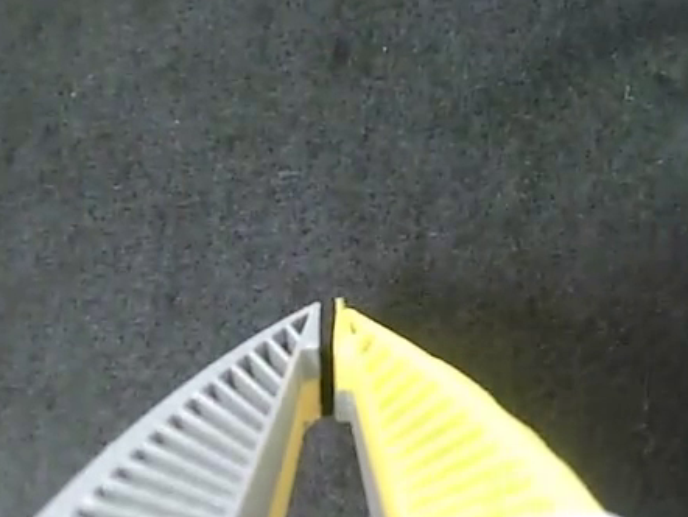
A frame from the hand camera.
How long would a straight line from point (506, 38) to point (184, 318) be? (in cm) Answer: 8.4cm.
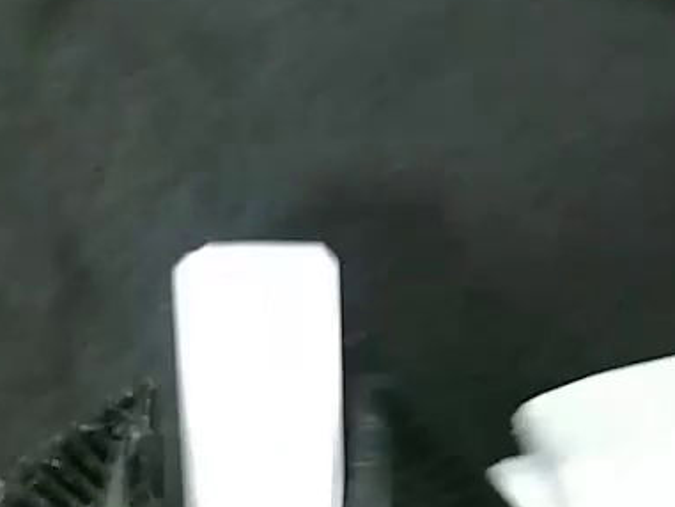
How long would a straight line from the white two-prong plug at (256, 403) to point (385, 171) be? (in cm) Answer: 4.9cm.
